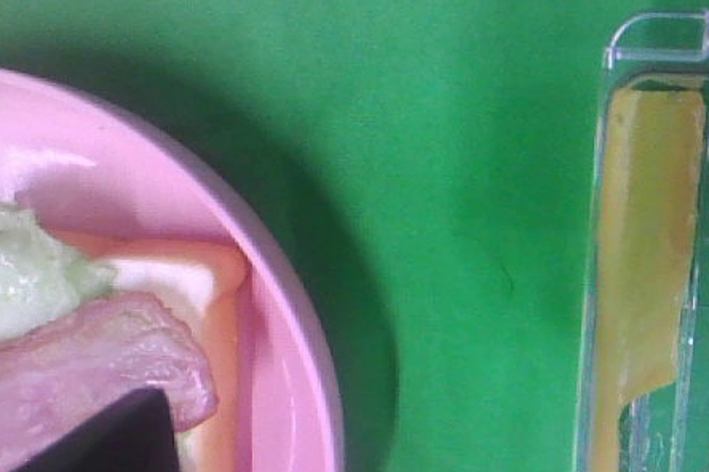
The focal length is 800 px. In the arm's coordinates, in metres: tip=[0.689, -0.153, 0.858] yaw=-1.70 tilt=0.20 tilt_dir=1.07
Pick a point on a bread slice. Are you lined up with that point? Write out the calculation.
Bread slice: pixel (197, 278)
Going straight down, the gripper lands at: (531, 222)
Gap right in the picture ≈ -0.090 m
Gap up in the picture ≈ -0.015 m
Picture right, in the arm's axes = (cos(yaw), sin(yaw)) = (cos(-1.70), sin(-1.70)) = (-0.129, -0.992)
Picture up, in the arm's axes = (-sin(yaw), cos(yaw)) = (0.992, -0.129)
Move = gap right × picture right + gap up × picture up = -0.090 × (-0.129, -0.992) + (-0.015) × (0.992, -0.129) = (-0.003, 0.091) m
Goal = tip + move = (0.689, -0.153) + (-0.003, 0.091) = (0.686, -0.062) m
Distance to move = √((-0.003)² + 0.091²) = 0.091 m
Lined up (within 0.02 m)? 0.091 ≥ 0.02, so no
